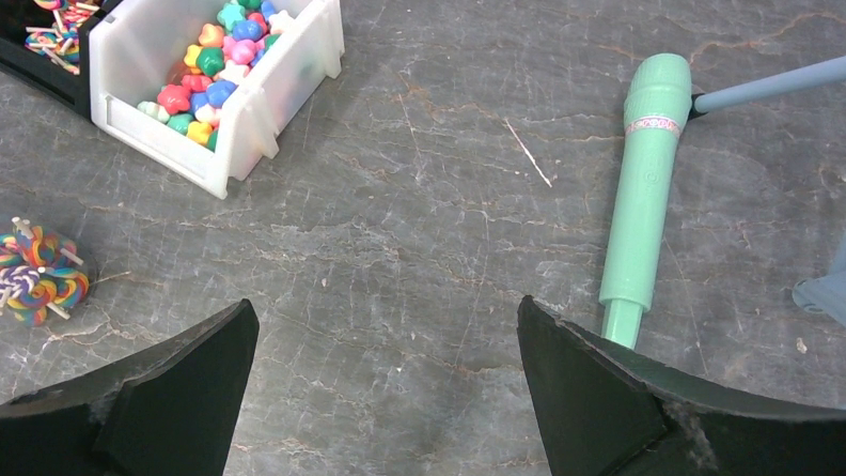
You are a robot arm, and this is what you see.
**Give the lateral move that would center the gripper on the white bin at (x=139, y=40). [centimetres]**
17.8 centimeters left, approximately.

**After a 4 centimeters push forward along its pointing axis, is the end effector still shy of the jar at (x=14, y=267)? True or false?**
True.

**To center the gripper on the jar at (x=14, y=267), go left or right?**
Left, I think.

**Would the hand remain short of the white bin at (x=139, y=40) following a 49 centimeters forward move along its axis? True or false?**
False.

